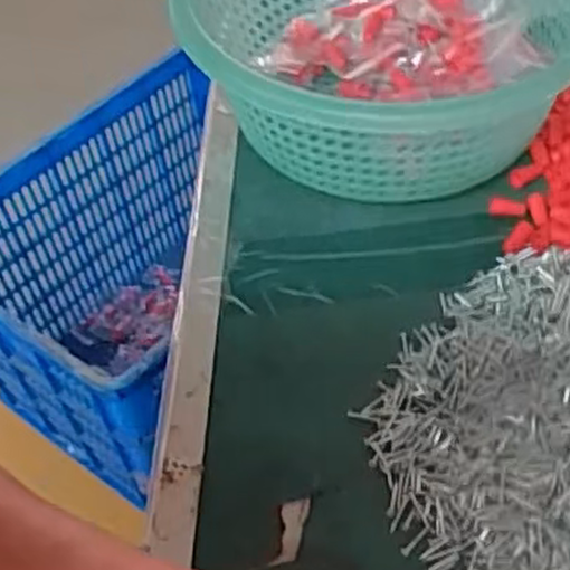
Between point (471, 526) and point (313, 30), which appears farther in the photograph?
point (313, 30)

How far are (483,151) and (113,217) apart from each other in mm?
1116

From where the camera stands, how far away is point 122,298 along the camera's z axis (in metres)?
1.611

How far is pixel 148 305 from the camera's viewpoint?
1.588 m

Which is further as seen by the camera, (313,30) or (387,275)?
(313,30)

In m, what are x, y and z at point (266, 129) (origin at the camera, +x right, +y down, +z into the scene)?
(-0.011, -0.095, 0.537)

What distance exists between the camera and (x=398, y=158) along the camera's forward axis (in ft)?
1.685

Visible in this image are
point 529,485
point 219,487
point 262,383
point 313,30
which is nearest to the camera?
point 529,485

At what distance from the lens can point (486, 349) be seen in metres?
0.464

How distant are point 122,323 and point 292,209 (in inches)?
41.53

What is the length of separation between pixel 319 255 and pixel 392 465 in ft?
0.518

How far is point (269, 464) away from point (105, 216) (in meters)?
1.155

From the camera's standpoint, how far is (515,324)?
18.42 inches

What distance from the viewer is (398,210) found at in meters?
0.560

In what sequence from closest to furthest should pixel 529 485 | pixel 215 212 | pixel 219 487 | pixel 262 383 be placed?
pixel 529 485
pixel 219 487
pixel 262 383
pixel 215 212

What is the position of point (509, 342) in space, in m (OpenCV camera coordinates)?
(0.124, 0.032, 0.463)

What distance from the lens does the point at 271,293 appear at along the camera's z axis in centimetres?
51.8

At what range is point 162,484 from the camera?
0.436 m

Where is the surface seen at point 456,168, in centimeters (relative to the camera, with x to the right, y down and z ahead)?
(10.6, -7.1, 53.0)

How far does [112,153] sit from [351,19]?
88.1 cm

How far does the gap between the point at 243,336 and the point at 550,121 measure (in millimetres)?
270

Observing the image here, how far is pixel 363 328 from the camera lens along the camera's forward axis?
49.7 cm
